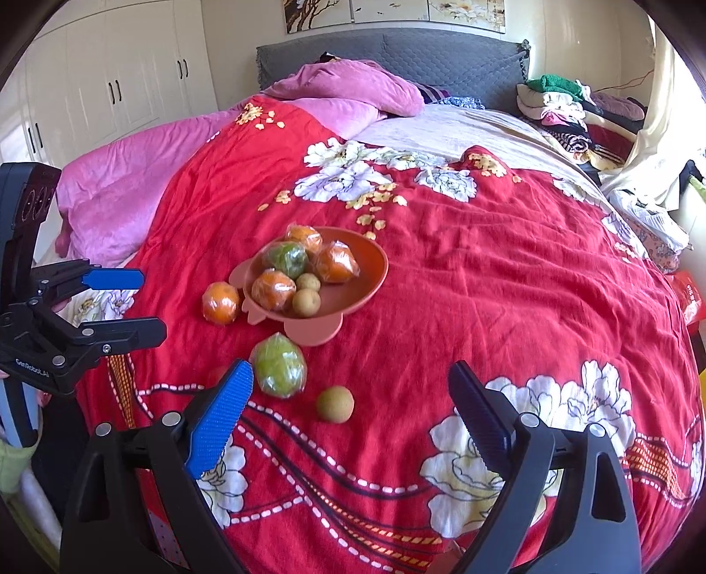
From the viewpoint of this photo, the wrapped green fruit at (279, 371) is 7.1 in away.
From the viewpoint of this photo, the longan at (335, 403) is 6.7 in away.
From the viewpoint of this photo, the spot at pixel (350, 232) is 11.7 in away.
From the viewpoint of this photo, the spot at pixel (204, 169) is 15.5 in away.
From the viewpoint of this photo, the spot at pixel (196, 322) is 9.8 in away.
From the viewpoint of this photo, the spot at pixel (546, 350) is 6.7 in away.
